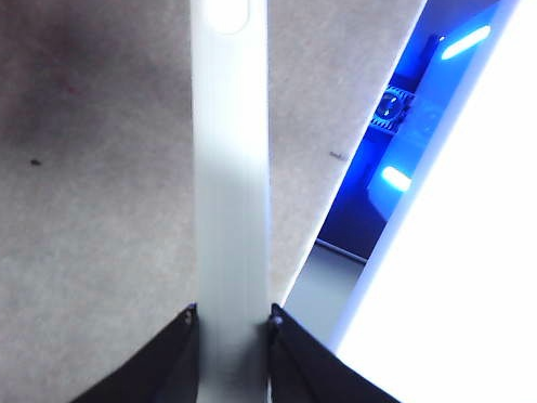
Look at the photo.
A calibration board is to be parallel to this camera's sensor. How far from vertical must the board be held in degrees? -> 79
